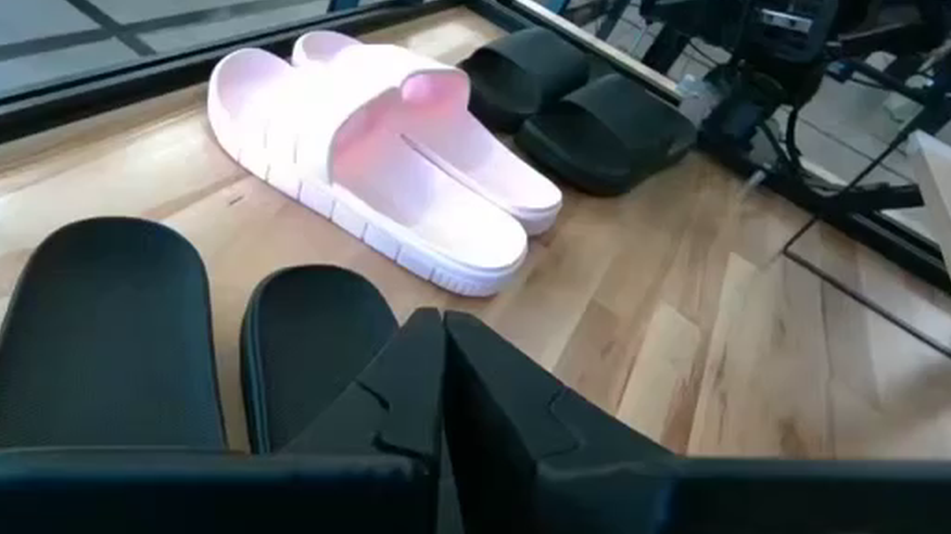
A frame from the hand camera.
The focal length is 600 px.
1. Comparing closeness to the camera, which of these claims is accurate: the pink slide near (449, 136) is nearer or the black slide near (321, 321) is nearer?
the black slide is nearer
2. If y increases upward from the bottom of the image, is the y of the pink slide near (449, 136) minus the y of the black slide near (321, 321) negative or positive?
positive
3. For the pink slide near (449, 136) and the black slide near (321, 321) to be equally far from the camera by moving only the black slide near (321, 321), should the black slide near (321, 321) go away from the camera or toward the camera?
away from the camera
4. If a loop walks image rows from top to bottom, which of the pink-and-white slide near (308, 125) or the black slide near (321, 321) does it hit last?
the black slide
